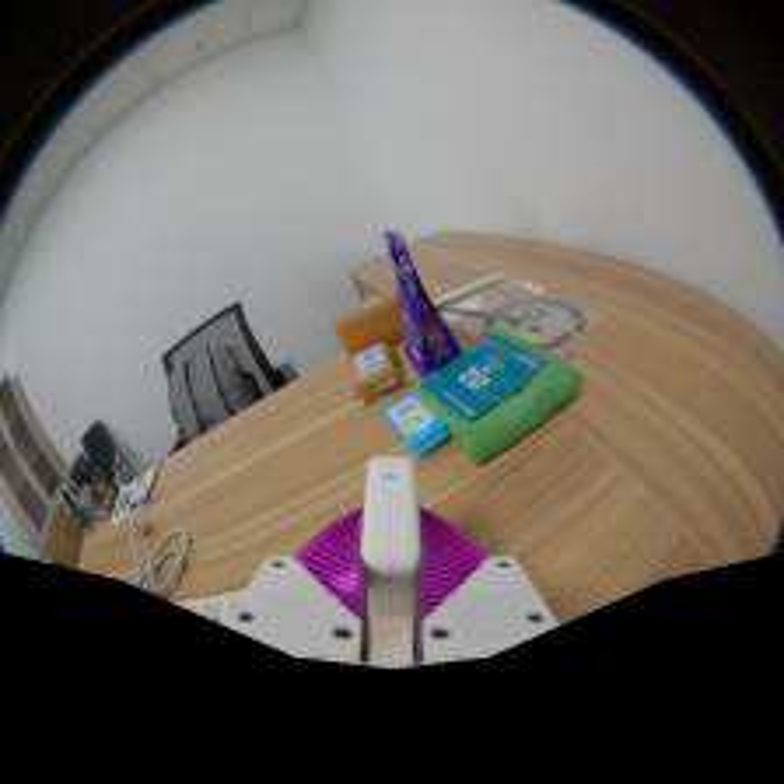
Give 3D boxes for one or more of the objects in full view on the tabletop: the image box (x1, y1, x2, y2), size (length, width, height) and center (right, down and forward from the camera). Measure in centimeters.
- green cloth: [413, 329, 581, 466]; [15.6, 7.6, 2.7]; [12.1, 1.4, 29.8] cm
- blue packet: [385, 396, 448, 455]; [7.8, 4.2, 2.2]; [2.5, 3.7, 33.4] cm

